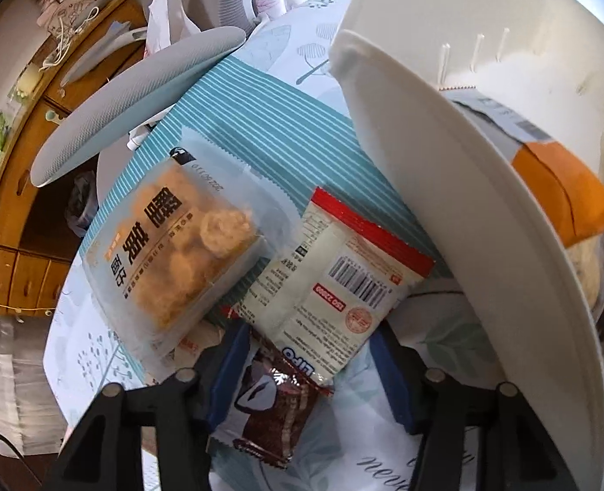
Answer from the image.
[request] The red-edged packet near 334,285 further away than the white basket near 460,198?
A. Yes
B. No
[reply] A.
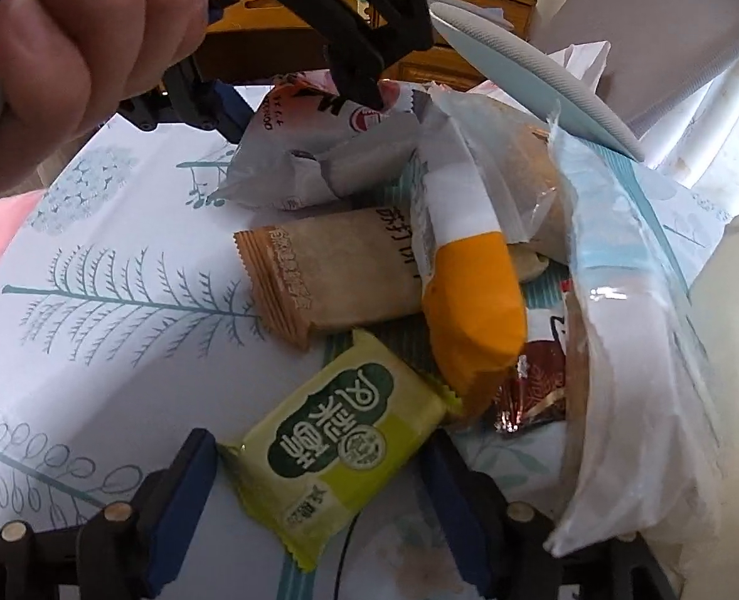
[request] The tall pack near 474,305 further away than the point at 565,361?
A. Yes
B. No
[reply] B.
